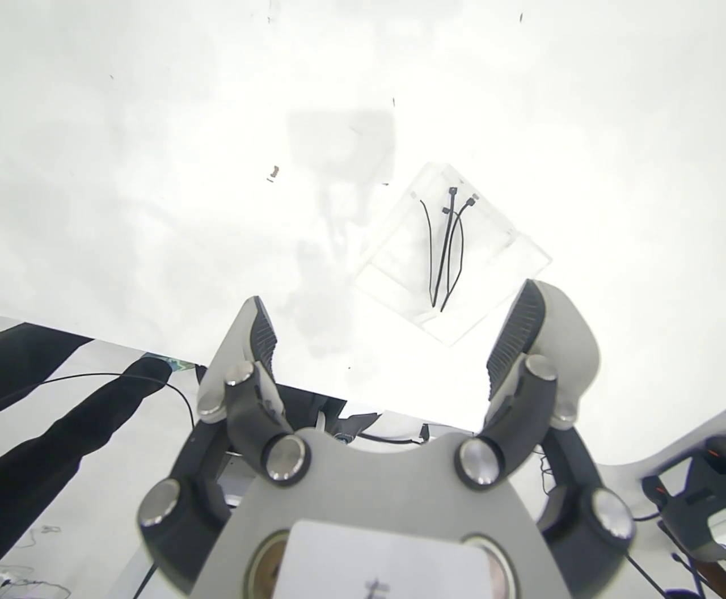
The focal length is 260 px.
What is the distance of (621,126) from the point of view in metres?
0.157

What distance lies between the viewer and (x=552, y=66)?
0.144 meters

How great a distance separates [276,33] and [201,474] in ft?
0.660

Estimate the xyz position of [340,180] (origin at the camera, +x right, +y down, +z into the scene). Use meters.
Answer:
(-0.031, -0.069, 0.174)

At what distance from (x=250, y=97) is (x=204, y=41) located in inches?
1.26

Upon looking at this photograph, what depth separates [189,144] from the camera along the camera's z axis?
0.165 meters

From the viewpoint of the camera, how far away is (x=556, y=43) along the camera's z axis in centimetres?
13.9

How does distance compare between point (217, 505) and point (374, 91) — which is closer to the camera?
point (217, 505)

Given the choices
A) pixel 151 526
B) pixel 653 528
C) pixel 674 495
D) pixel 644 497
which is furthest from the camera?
pixel 653 528

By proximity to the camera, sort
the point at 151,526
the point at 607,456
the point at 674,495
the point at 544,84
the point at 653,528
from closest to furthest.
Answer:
the point at 151,526 < the point at 544,84 < the point at 607,456 < the point at 674,495 < the point at 653,528

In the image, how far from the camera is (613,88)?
148mm

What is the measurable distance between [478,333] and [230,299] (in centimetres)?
22.5

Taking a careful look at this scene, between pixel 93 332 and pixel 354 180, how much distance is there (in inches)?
11.29

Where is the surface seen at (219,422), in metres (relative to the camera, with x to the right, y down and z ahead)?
(-0.051, 0.044, 0.078)

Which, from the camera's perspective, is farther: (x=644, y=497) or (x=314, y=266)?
(x=644, y=497)

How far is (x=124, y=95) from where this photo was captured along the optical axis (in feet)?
0.501

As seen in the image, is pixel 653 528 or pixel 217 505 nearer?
pixel 217 505

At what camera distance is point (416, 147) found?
16.4 cm

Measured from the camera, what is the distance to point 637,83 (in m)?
0.147

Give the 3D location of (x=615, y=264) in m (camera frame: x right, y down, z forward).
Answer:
(0.183, -0.013, 0.201)

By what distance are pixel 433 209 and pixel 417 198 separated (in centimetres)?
1.4

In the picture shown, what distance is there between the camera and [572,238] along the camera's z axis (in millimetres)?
191

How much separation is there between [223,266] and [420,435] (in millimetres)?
1516
